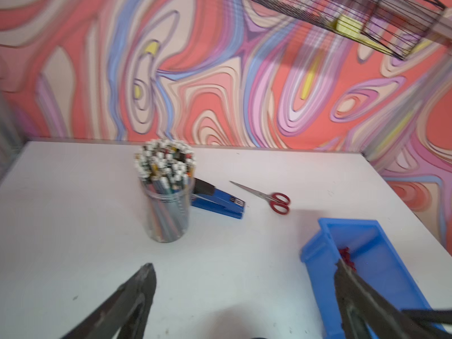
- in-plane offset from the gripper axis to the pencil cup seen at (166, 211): left 127 mm / down 116 mm
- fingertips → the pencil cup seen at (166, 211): 255 mm
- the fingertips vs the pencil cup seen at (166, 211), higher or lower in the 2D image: lower
